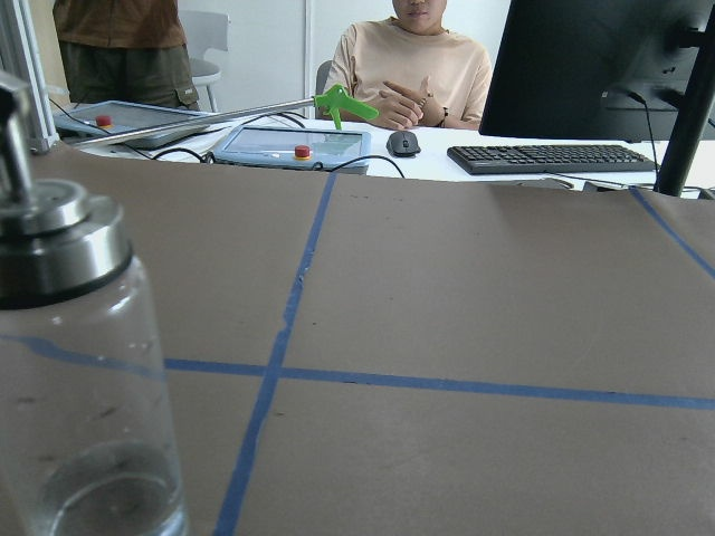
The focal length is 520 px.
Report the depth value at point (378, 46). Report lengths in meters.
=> I'd say 1.553m.
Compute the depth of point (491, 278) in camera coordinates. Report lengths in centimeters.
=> Approximately 47.5cm.
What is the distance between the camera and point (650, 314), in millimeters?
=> About 440mm.
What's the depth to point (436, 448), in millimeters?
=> That's 300mm.
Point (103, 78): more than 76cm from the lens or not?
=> yep
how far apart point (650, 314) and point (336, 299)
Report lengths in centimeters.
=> Looks like 26.8cm.
